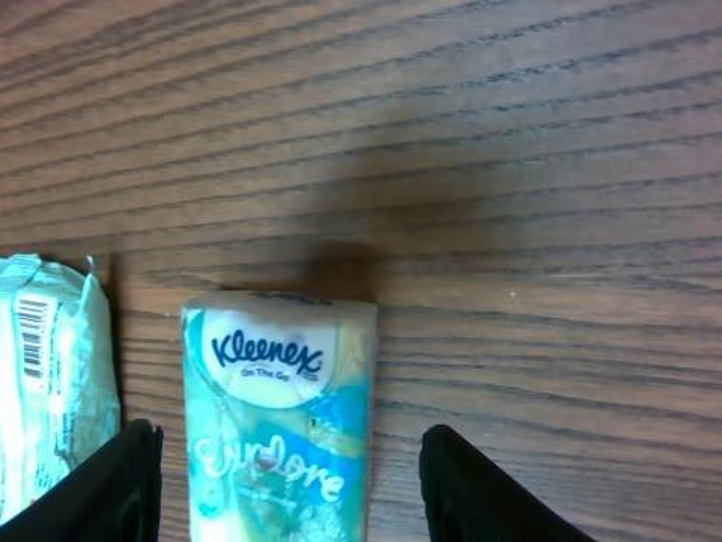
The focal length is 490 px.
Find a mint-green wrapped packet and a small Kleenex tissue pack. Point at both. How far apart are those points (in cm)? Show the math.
Mint-green wrapped packet: at (17, 393), depth ≈ 15.6 cm
Small Kleenex tissue pack: at (277, 407), depth ≈ 12.4 cm
Gap in the image plane ≈ 8.6 cm
Depth gap = 15.6 - 12.4 = 3.2 cm
Distance = sqrt(gap in the image plane^2 + depth gap^2) = sqrt(8.6^2 + 3.2^2) = 9.2 cm
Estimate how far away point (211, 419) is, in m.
0.130
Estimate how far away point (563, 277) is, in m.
0.132
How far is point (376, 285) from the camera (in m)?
0.145
